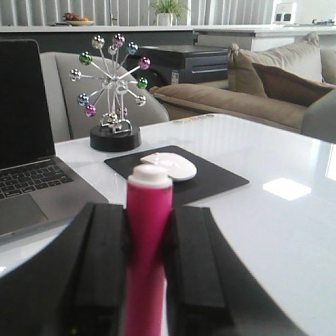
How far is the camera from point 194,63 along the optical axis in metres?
1.872

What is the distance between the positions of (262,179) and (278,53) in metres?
1.403

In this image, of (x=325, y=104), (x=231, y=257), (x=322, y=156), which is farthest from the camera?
(x=325, y=104)

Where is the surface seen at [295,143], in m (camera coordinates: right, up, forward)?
(0.267, 0.053, 0.738)

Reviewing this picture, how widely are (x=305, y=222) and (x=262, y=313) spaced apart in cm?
41.5

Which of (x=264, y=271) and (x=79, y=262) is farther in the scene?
(x=264, y=271)

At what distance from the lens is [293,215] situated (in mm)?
467

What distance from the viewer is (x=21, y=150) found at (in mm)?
571

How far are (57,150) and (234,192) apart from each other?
350mm

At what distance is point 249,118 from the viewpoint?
133.9 cm

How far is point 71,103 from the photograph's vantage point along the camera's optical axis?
0.842 meters

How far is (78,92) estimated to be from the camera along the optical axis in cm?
83.4

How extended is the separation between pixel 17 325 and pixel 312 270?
1.199 feet

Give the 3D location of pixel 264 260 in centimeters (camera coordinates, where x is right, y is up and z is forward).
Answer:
(10.3, -9.8, 38.1)

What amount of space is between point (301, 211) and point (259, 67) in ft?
3.613

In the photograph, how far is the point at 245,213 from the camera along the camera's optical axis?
468mm

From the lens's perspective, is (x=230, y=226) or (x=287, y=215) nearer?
(x=230, y=226)

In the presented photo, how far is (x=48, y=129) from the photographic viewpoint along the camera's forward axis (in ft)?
1.941

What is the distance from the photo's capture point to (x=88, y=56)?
23.47 inches

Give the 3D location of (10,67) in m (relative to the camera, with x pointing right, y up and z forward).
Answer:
(-0.253, 0.161, 0.533)

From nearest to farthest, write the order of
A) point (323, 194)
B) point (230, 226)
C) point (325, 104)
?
point (230, 226) < point (323, 194) < point (325, 104)

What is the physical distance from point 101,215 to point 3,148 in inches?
20.21

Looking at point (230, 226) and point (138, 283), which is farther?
point (230, 226)
